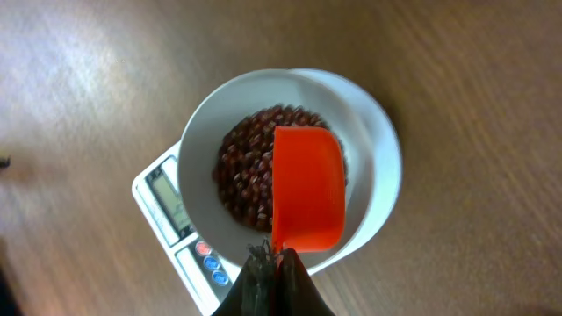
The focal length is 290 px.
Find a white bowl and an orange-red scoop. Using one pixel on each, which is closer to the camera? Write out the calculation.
White bowl: at (264, 88), depth ≈ 18.5 cm
Orange-red scoop: at (309, 176), depth ≈ 11.1 cm
Compare the depths: 11.1 < 18.5
Closer: orange-red scoop
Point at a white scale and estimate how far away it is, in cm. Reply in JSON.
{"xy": [207, 273], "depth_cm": 25.0}
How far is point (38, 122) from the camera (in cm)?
31.2
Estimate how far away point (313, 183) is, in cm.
11.1
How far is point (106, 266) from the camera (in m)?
0.295
